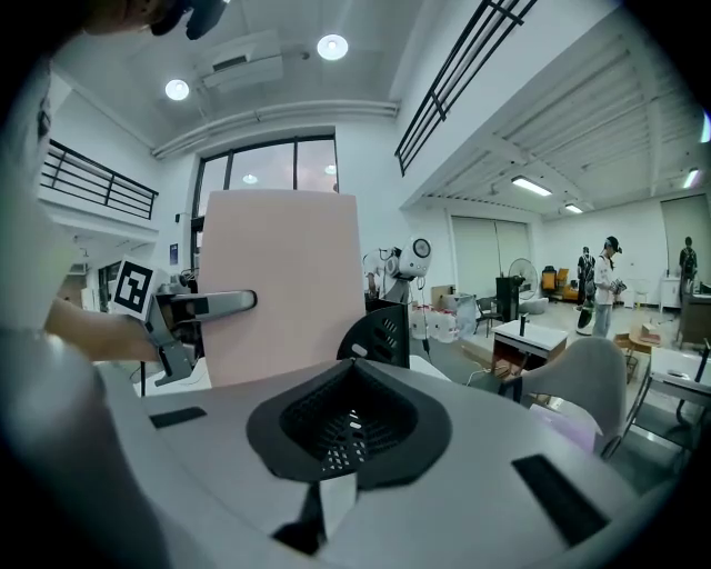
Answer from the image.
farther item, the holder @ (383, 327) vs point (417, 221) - point (417, 221)
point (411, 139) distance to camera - 2.44 m
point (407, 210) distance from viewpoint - 3.20 m
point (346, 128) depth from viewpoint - 3.02 m
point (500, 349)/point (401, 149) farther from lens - point (401, 149)
